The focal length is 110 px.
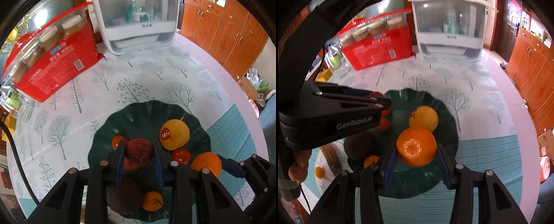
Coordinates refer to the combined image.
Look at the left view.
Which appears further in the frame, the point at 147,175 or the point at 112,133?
the point at 112,133

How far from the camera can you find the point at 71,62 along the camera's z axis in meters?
0.23

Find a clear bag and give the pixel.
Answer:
(57, 57)

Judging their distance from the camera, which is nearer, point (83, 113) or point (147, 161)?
point (147, 161)

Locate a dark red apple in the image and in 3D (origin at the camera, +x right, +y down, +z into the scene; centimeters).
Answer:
(138, 148), at (0.1, 3.2, 10.5)

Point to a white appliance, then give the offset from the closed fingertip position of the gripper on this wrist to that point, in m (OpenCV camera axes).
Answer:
(139, 26), offset (0.008, -0.287, 0.084)

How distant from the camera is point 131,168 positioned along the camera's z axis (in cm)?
16.2

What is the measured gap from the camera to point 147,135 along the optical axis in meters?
0.20

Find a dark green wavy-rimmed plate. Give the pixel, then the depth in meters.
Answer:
[148, 110], 0.213 meters

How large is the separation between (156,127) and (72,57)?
0.959 feet

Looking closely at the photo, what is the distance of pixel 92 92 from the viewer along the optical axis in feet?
0.86

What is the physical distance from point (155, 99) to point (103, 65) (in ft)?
0.68

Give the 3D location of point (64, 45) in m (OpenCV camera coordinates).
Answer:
(-0.187, -0.182, 0.175)

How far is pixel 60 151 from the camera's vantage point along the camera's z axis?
0.21 metres

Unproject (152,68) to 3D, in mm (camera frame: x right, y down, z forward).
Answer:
(45, -141, 282)

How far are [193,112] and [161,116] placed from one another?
0.275 ft

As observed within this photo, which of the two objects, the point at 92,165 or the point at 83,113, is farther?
the point at 83,113

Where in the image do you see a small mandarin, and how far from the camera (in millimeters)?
[152,201], 133 millimeters

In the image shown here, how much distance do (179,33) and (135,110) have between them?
2.28 m

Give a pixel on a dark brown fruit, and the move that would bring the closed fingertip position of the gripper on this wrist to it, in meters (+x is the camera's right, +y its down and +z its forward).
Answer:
(124,196), offset (-0.018, 0.081, -0.010)

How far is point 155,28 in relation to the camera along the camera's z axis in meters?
0.23

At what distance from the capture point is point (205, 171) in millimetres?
62

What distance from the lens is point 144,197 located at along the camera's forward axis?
14.1cm
